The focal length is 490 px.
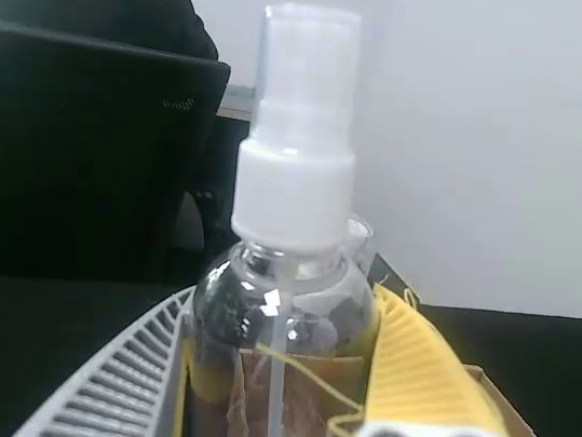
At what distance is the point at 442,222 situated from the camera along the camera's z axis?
111.6cm

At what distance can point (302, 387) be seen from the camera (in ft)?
0.330

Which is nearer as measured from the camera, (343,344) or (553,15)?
(343,344)

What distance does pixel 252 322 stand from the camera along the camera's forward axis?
3.98 inches

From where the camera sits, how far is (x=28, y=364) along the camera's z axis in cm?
30.9

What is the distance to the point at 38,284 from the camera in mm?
386

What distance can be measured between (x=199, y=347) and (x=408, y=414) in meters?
0.045

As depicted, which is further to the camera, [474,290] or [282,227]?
[474,290]

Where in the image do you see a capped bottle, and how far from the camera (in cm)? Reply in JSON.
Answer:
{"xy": [284, 319], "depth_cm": 10.0}

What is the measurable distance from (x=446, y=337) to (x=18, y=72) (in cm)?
46.0

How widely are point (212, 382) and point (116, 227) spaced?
20.14 inches

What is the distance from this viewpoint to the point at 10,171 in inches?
19.26

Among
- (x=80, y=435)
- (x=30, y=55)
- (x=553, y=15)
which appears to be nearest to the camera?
(x=80, y=435)

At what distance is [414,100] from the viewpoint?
119.9 centimetres

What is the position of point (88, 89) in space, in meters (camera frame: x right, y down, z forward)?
(-0.199, -0.127, 0.473)

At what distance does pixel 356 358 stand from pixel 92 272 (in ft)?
1.846

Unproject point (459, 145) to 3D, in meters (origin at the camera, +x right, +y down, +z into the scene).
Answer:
(0.357, -0.156, 1.056)

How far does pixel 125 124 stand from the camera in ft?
1.679
